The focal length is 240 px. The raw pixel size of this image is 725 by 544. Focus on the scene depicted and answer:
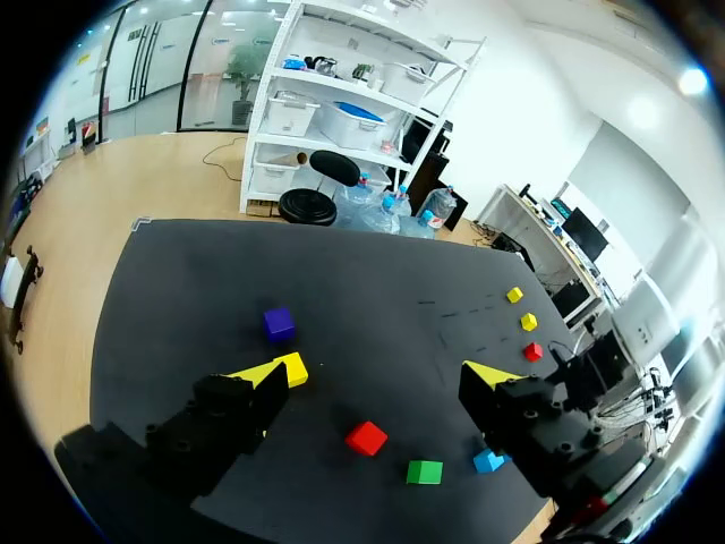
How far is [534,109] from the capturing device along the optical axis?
5.780 feet

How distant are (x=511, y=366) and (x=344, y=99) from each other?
1810 millimetres

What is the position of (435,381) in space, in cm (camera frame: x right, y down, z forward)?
(9.1, 15.4, 32.1)

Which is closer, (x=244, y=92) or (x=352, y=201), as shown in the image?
(x=352, y=201)

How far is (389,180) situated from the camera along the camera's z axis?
5.509ft

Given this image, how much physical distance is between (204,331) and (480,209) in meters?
3.186

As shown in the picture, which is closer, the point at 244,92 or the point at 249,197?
the point at 249,197

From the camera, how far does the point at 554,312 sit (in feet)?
2.190

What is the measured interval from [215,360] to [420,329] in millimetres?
305

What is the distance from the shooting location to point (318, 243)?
0.417 metres

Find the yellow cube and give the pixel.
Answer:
(292,368)

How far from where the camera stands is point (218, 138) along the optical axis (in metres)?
1.979

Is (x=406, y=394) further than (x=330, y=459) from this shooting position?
Yes

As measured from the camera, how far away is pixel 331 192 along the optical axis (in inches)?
53.43

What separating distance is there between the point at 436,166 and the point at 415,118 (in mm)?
461

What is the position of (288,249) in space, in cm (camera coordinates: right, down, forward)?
(-14.2, -4.5, 37.7)

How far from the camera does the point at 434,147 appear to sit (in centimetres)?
175.2

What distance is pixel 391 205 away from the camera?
128.7 centimetres
